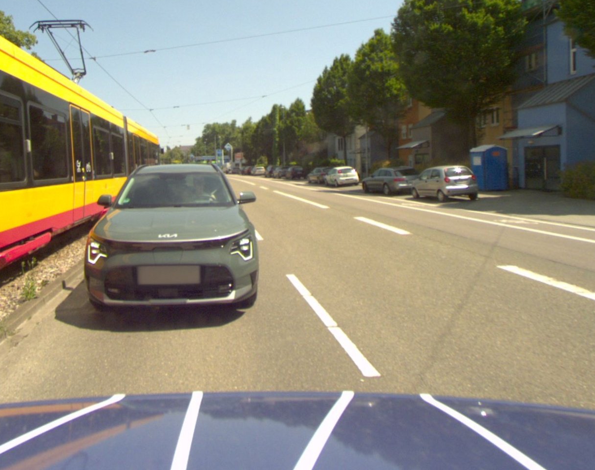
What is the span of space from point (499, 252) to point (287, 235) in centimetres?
405

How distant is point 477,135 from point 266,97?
14.0 meters

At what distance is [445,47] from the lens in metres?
24.4

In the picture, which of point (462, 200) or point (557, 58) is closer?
point (462, 200)

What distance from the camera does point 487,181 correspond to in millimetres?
23889

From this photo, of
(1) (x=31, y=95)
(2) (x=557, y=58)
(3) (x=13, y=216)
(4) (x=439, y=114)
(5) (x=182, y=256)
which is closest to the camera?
(5) (x=182, y=256)

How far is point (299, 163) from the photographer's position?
63.1 meters

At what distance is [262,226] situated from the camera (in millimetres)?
11977

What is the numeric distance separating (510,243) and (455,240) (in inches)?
38.4

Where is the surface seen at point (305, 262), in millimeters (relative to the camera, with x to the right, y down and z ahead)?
(23, 426, 7808)

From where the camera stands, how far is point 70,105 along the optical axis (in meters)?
7.81

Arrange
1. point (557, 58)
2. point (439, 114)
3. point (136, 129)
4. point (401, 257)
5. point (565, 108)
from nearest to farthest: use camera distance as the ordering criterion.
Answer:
point (401, 257) → point (136, 129) → point (565, 108) → point (557, 58) → point (439, 114)

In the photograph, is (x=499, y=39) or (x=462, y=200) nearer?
(x=462, y=200)

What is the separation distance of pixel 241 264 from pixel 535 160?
2321cm

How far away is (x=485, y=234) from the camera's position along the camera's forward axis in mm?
11470

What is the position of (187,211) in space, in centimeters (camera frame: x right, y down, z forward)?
(-158, -32, 607)

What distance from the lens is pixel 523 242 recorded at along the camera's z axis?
10.2m

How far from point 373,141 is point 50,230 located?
38605 mm

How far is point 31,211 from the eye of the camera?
5989 mm

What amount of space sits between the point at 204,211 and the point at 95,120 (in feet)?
18.6

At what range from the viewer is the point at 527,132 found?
75.3 ft

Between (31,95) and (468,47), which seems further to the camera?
(468,47)

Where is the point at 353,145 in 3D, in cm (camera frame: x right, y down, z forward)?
(590, -1052, 5330)
